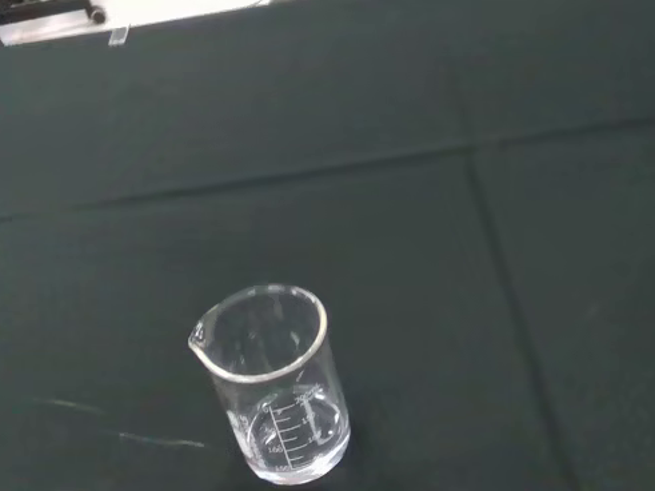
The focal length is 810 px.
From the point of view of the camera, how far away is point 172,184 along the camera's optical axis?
68.8cm

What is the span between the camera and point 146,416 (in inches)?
19.93

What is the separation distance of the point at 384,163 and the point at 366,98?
0.342 feet

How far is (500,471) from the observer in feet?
1.434

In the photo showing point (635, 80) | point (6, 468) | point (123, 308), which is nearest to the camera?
point (6, 468)

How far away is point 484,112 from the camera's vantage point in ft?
2.281

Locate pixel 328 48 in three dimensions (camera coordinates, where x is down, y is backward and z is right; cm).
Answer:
(-19.7, -82.1, 0.2)

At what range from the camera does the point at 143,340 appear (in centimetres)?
55.6

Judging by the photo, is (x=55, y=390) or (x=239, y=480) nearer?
(x=239, y=480)

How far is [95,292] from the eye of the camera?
60.1 cm

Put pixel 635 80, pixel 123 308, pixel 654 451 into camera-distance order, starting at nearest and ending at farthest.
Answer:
pixel 654 451 < pixel 123 308 < pixel 635 80

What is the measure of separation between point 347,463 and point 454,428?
2.52 inches

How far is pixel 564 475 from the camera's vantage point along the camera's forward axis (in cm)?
42.9

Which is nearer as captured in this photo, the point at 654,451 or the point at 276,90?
the point at 654,451

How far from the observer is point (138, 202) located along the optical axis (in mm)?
676

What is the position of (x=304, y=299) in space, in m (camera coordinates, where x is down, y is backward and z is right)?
(0.029, -0.432, -0.012)

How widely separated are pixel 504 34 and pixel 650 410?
1.475ft

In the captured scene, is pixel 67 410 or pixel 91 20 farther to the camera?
pixel 91 20

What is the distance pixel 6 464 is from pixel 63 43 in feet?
1.836

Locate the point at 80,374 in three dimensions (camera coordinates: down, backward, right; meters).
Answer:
(0.085, -0.542, -0.162)

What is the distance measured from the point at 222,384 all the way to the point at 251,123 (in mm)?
378

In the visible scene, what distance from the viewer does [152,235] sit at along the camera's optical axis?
2.100 ft

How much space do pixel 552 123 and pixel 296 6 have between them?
1.180 feet
